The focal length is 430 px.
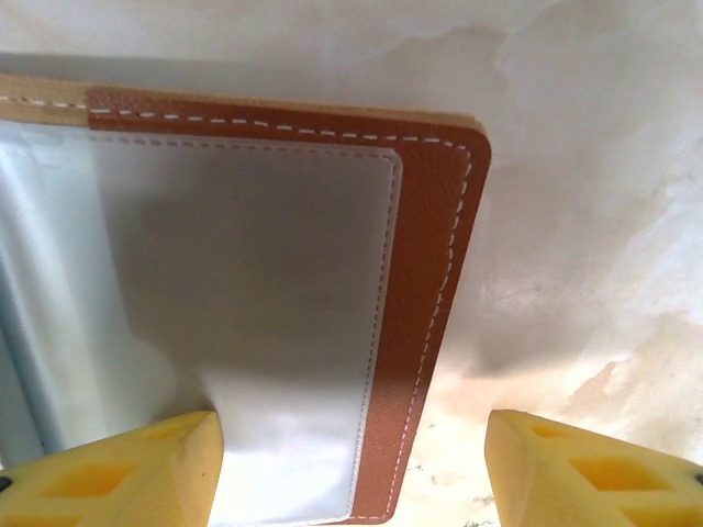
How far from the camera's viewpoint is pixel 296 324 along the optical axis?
8.4 centimetres

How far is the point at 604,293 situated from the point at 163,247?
96mm

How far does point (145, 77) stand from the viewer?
63 millimetres

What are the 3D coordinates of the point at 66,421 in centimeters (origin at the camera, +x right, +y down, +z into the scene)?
(-5.8, 3.1, 8.8)

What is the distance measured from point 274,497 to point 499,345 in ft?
0.224

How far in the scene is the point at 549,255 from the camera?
0.092 m

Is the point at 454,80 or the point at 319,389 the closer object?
the point at 454,80

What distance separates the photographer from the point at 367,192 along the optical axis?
0.240ft

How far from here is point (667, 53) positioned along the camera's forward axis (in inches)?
3.00

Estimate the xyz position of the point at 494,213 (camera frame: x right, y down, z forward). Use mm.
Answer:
(28, -11, 85)

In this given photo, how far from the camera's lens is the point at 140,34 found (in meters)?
0.060

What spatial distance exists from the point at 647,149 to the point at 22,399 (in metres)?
0.131

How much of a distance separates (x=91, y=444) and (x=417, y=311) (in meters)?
0.064

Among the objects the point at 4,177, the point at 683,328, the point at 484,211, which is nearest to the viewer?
the point at 4,177

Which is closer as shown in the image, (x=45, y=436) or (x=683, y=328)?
(x=45, y=436)

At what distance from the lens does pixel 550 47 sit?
72mm

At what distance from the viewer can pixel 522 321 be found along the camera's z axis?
9.9 cm

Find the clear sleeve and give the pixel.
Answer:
(253, 286)
